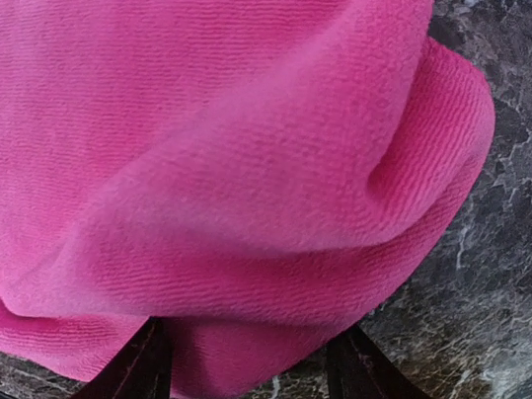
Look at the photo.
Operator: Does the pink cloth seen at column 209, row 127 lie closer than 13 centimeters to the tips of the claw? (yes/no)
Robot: yes
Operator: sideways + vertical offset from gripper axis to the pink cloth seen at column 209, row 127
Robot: 0.9 centimeters left, then 6.2 centimeters up
